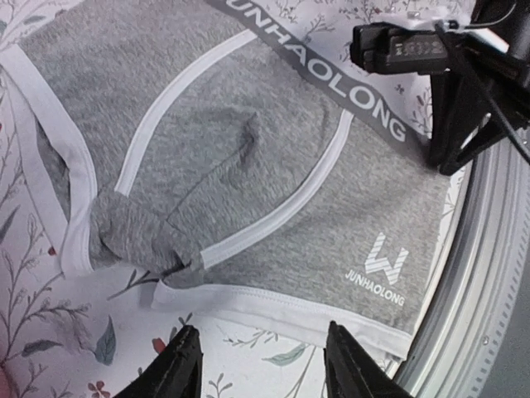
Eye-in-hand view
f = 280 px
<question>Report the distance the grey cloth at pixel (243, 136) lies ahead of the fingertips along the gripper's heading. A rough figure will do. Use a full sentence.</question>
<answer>The grey cloth at pixel (243, 136) lies ahead of the gripper tips, along the gripper axis, by 0.11 metres.</answer>
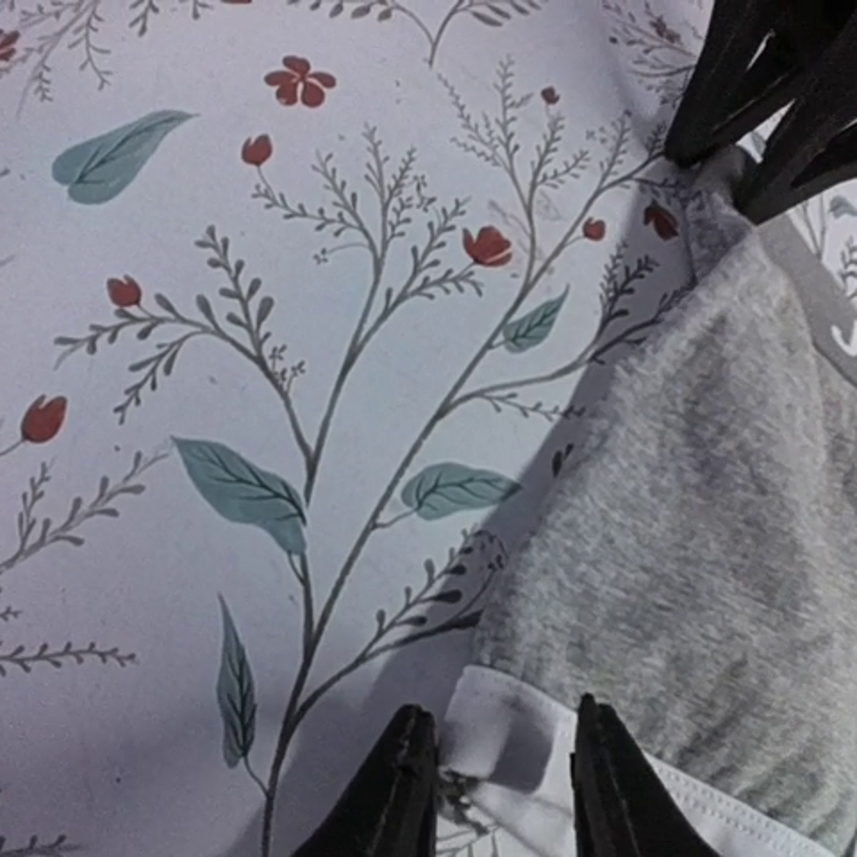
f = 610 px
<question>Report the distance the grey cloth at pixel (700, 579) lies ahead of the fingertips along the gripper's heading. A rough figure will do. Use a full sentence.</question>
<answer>The grey cloth at pixel (700, 579) lies ahead of the gripper tips, along the gripper axis, by 0.03 metres.</answer>
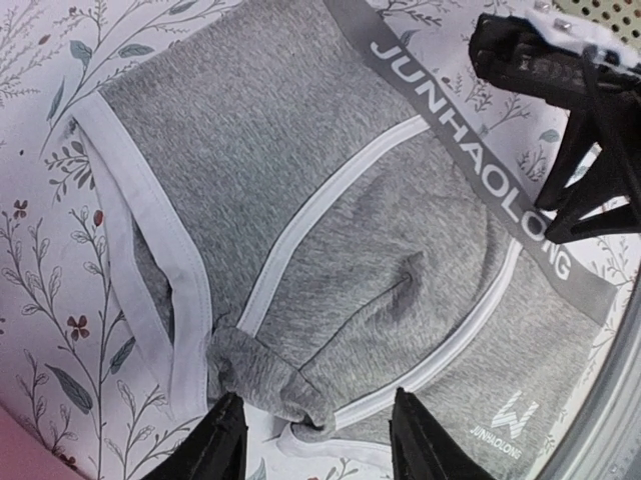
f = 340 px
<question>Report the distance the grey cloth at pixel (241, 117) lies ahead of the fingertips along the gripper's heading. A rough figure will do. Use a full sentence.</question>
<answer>The grey cloth at pixel (241, 117) lies ahead of the gripper tips, along the gripper axis, by 0.11 metres.</answer>
